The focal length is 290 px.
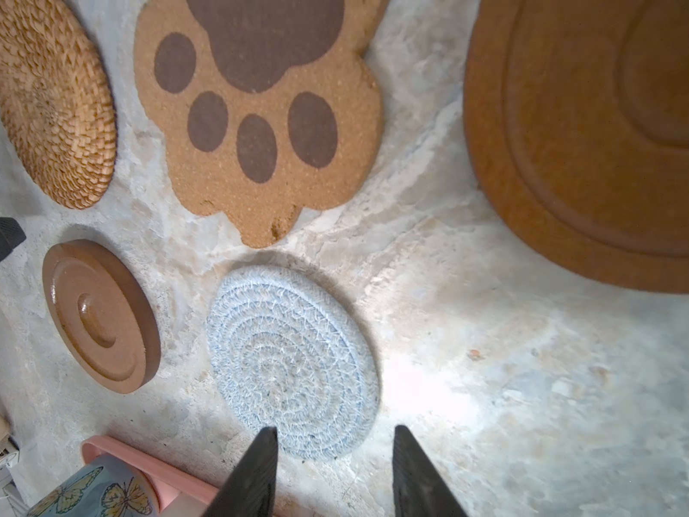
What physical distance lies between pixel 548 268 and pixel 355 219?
0.069 metres

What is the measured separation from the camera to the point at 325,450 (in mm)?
152

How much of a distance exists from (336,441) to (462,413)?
6.6 centimetres

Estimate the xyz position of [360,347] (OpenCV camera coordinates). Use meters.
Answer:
(0.007, 0.038, 0.127)

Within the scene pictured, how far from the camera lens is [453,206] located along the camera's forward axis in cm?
10.5

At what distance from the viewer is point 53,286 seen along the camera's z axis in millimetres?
199

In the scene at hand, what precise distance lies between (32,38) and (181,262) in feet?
0.428

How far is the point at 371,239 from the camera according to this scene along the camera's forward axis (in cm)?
11.9

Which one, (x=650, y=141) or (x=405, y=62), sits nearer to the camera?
(x=650, y=141)

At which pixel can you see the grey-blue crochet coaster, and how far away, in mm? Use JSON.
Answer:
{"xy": [292, 358], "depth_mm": 143}

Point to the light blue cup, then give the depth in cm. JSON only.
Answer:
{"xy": [94, 492], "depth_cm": 21.7}

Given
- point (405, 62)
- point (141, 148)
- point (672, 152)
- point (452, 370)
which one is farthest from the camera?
point (141, 148)

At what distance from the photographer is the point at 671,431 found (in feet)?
0.323

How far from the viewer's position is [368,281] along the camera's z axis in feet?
0.405

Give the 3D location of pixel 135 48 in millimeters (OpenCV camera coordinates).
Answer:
(-92, -85, 127)

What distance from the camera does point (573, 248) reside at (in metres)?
0.087

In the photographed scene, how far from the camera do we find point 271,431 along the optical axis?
0.283ft

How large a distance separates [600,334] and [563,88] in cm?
7.3

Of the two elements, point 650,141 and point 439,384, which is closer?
point 650,141
